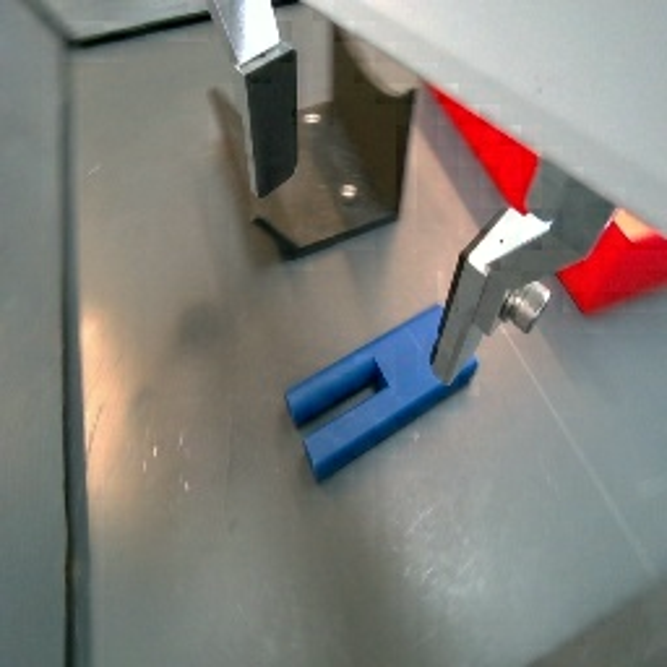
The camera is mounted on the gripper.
The spot at pixel (32, 287) — depth?
(A) 36cm
(B) 15cm
(C) 24cm
(D) 56cm
C

Estimate the distance from the camera to the spot at pixel (113, 45).
(A) 41cm
(B) 79cm
(C) 11cm
(D) 22cm
A

For the spot at pixel (227, 194) and the spot at pixel (134, 97), which is farther from the camera?
(A) the spot at pixel (227, 194)
(B) the spot at pixel (134, 97)
B

If you measured straight from the spot at pixel (113, 45) to the spot at pixel (227, 194) with a ruler, what would you get?
(A) 50cm
(B) 23cm
B

How far is the spot at pixel (269, 631) from where the picture was taken?
(A) 18cm
(B) 38cm
(C) 4cm
(D) 8cm
A

How much farther from the viewer is the spot at pixel (287, 217) than the spot at pixel (452, 553)?
(A) 9cm
(B) 7cm
(C) 5cm
A

